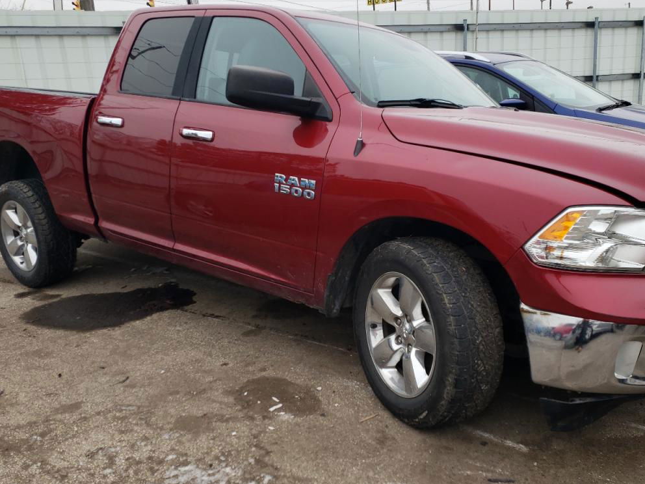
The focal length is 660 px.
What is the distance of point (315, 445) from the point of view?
269cm

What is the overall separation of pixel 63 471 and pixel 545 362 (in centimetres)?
186

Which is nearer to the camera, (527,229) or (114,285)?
(527,229)

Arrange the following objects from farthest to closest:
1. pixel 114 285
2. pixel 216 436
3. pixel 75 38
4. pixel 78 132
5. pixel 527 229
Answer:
pixel 75 38, pixel 114 285, pixel 78 132, pixel 216 436, pixel 527 229

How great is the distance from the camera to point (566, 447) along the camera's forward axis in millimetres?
2691

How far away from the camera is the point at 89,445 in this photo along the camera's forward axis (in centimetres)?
273

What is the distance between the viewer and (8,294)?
15.7ft

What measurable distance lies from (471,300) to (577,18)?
471 inches

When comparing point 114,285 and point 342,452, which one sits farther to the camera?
point 114,285

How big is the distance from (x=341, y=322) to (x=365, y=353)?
1.21m

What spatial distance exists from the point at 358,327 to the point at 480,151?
38.2 inches

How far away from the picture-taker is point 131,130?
3.83 m

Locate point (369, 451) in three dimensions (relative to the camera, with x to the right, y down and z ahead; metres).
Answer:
(0.19, 0.85, 2.65)

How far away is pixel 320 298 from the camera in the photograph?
3.11m

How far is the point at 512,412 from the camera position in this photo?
117 inches

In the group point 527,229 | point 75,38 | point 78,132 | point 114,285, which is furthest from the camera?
point 75,38

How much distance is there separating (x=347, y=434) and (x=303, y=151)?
127 cm

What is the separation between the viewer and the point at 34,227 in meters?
4.61

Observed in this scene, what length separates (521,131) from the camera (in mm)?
2564

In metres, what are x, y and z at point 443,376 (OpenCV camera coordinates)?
(0.47, 0.52, 2.55)

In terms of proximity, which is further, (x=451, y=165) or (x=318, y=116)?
(x=318, y=116)

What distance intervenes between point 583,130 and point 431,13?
9.52 meters

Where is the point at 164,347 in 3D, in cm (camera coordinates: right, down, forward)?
(-90, 59, 374)
